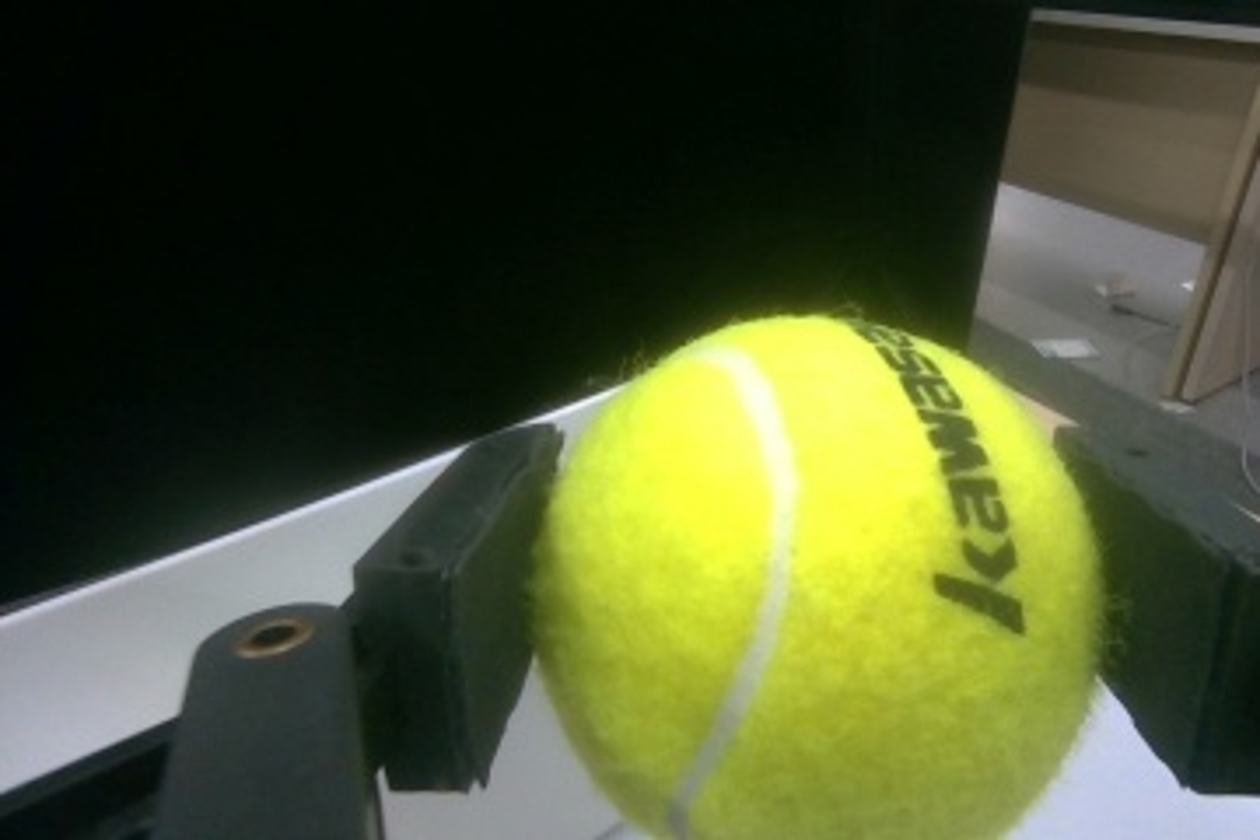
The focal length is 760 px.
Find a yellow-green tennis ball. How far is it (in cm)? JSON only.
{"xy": [820, 575], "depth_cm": 6.6}
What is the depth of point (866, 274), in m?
1.50
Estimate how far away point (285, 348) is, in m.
1.07
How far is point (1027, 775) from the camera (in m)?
0.07
